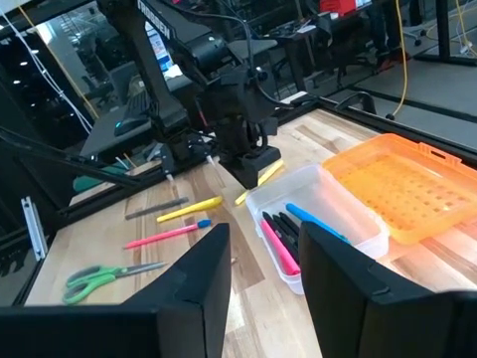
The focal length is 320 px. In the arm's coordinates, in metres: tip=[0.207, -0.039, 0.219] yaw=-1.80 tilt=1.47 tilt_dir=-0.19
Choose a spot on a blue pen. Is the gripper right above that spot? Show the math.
Blue pen: pixel (298, 212)
Spot straight below the gripper: below the picture
Gap right in the picture ~ 0.006 m
Gap up in the picture ~ 0.307 m
Picture right, in the arm's axes = (cos(yaw), sin(yaw)) = (cos(-1.80), sin(-1.80)) = (-0.227, -0.974)
Picture up, in the arm's axes = (-sin(yaw), cos(yaw)) = (0.974, -0.227)
Move = gap right * picture right + gap up * picture up = 0.006 * (-0.227, -0.974) + 0.307 * (0.974, -0.227) = (0.298, -0.076) m
Goal = tip + move = (0.207, -0.039) + (0.298, -0.076) = (0.505, -0.115) m
Distance to move = sqrt(0.298**2 + (-0.076)**2) = 0.308 m
Lined up (within 0.02 m)? 0.308 >= 0.02, so no
